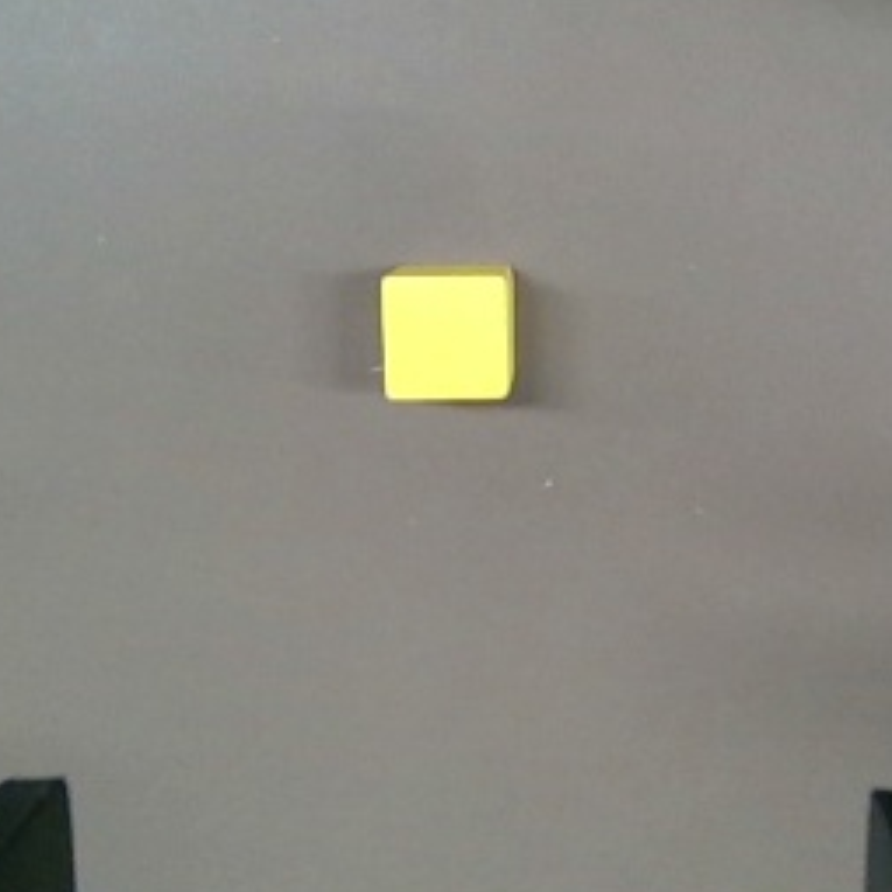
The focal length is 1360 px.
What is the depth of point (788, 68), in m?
0.568
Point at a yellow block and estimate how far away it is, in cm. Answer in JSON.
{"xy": [449, 316], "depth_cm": 53.3}
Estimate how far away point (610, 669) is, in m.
0.606
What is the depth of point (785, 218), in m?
0.577
